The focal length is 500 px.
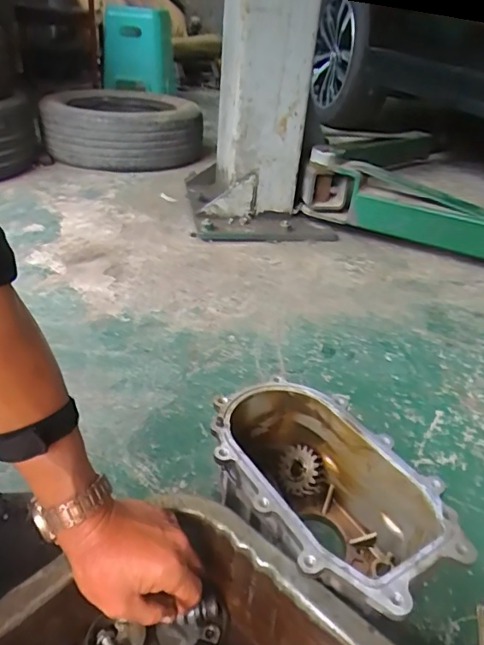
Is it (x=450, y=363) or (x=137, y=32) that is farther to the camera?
(x=137, y=32)

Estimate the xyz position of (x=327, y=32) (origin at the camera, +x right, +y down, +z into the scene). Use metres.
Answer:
(0.296, -1.009, 1.737)

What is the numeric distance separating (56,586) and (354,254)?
3.195 feet

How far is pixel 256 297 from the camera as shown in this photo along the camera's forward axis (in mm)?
1000

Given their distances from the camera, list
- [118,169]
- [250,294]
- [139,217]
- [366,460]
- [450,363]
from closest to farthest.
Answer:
[366,460], [450,363], [250,294], [139,217], [118,169]

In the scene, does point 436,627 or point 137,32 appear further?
point 137,32

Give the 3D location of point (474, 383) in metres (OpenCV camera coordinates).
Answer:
(0.378, 0.100, 0.814)

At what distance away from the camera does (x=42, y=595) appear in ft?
1.279

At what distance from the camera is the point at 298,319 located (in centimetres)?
94.8

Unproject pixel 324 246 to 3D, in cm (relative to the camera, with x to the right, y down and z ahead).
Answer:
(20.5, -18.8, 124.0)

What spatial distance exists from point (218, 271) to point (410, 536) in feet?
2.314

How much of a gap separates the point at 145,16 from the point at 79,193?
114.2 centimetres

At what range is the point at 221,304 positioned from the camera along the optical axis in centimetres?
96.2

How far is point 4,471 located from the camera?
0.608 m

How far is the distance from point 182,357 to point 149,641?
44.2cm

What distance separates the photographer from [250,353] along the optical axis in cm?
84.9

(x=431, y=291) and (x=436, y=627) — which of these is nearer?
(x=436, y=627)

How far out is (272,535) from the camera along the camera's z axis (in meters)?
0.469

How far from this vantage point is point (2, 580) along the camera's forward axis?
47.5cm

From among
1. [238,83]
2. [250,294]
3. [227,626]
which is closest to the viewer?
[227,626]

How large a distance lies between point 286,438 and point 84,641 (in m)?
0.294

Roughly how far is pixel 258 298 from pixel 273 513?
1.964ft

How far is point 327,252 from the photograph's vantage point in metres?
1.230
